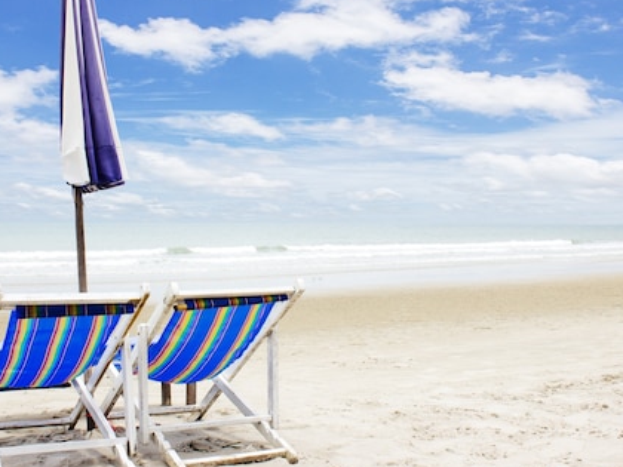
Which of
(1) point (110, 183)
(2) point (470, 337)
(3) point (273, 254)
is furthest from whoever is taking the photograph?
(3) point (273, 254)

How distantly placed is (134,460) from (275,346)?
3.14 ft

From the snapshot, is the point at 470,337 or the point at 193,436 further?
the point at 470,337

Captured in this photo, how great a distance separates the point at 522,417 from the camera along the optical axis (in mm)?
5133

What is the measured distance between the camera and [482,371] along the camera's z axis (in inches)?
273

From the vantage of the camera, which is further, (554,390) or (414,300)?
(414,300)

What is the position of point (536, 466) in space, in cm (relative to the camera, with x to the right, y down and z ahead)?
(110, 114, 411)

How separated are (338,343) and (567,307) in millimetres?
4862

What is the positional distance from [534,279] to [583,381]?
1244cm

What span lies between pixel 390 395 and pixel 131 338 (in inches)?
96.3

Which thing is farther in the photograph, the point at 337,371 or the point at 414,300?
the point at 414,300

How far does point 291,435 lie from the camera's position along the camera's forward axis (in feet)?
15.9

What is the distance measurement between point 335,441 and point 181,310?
4.28ft

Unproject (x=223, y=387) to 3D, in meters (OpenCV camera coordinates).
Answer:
(-0.51, 0.89, 4.76)

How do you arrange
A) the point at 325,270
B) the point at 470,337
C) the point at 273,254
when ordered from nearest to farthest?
the point at 470,337, the point at 325,270, the point at 273,254

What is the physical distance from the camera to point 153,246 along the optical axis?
137 ft

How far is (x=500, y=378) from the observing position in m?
6.51

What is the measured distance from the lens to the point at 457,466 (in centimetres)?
415

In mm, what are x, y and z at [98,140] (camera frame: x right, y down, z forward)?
(-1239, -543, 4706)

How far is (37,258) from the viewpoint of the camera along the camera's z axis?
94.2 ft

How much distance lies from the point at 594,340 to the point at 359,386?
337 cm

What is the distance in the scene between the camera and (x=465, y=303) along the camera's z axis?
13429 mm

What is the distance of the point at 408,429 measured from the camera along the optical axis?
193 inches
